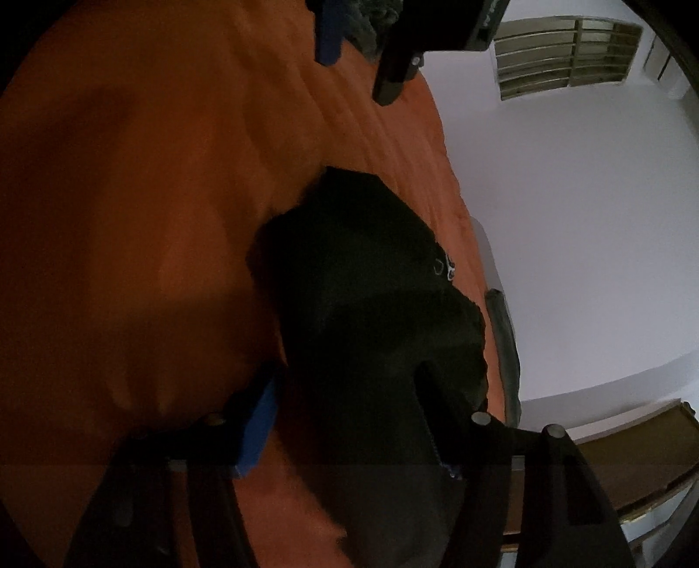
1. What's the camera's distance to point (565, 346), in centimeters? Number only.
103.9
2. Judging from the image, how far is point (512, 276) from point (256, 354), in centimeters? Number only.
130.6
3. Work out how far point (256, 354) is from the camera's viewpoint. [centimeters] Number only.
10.9
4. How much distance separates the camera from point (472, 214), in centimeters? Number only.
113.2
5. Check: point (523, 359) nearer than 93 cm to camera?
no
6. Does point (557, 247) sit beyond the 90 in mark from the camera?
no
